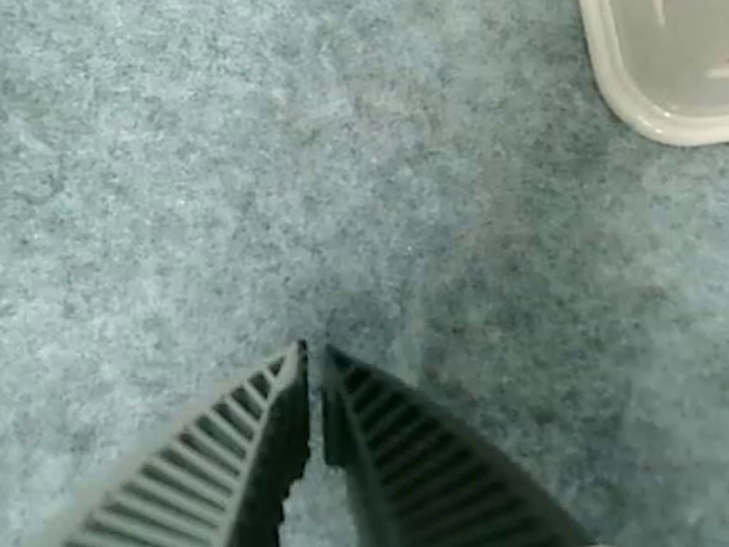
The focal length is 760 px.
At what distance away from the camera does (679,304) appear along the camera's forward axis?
0.492 feet

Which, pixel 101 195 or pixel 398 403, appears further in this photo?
pixel 101 195

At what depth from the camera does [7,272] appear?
14.5 centimetres

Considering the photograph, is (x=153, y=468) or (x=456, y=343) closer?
(x=153, y=468)

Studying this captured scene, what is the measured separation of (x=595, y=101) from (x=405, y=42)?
0.131 ft

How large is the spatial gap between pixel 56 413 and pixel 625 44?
0.422ft

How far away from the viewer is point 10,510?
14.1 cm

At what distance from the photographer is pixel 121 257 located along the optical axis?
14.6 cm

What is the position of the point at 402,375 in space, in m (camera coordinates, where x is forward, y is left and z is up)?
(0.146, -0.007, -0.019)

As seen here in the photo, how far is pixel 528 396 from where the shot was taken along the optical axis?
147mm

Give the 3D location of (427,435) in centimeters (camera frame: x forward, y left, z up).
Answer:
(10.6, -0.9, -2.2)

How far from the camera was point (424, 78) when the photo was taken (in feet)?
0.49

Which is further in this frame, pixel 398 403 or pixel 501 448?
pixel 501 448

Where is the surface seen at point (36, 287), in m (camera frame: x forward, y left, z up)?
(0.145, 0.062, -0.003)

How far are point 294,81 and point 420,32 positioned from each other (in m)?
0.03

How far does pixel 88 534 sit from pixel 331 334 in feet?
0.21

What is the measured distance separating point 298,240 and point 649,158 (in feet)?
0.23

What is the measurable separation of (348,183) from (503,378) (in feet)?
0.16

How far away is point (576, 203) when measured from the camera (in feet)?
0.49

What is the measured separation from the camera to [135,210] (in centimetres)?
14.6

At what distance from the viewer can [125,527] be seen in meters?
0.09
